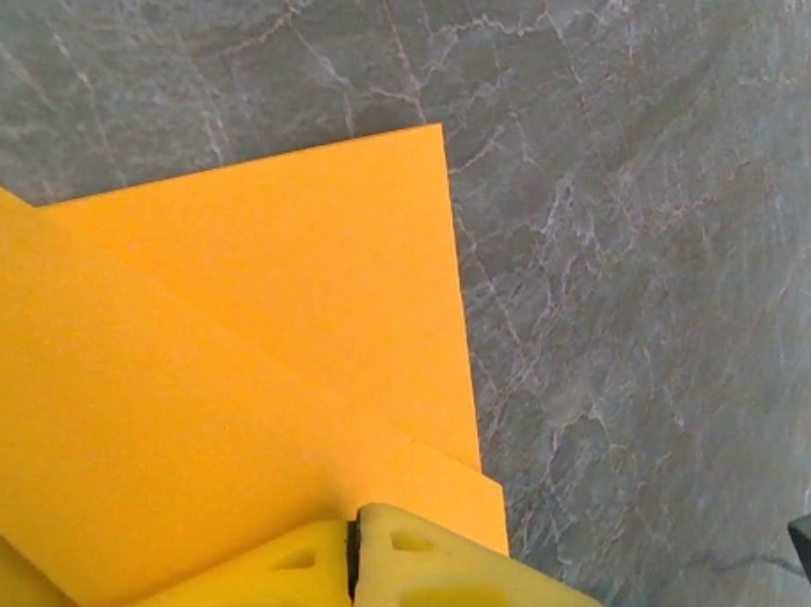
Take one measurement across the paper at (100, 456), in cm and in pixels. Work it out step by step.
True size ~ 2.9 cm
Edge pixels: (36, 564), (191, 305)
Size in pixels = sqrt((191 - 36)**2 + (564 - 305)**2) = 302 px
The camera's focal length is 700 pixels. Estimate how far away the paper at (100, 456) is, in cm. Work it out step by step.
Depth = focal length * true size / size in pixels = 700 * 2.9 / 302 = 6.7 cm
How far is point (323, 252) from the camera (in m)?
0.090
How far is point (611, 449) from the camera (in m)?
0.154
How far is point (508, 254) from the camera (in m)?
0.121
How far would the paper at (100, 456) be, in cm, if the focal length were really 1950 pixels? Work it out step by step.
Depth = focal length * true size / size in pixels = 1950 * 2.9 / 302 = 18.7 cm
